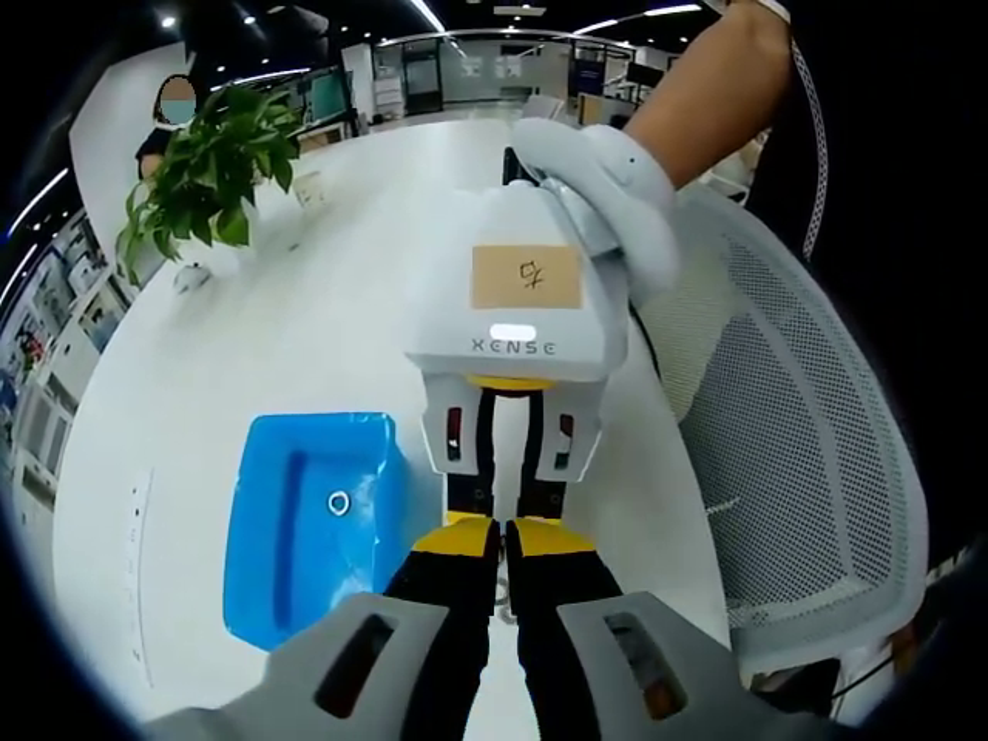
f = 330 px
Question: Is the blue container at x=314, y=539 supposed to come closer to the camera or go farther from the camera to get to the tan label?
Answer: Closer

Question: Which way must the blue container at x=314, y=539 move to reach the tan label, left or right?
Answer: Right

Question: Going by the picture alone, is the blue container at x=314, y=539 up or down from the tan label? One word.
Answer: Down

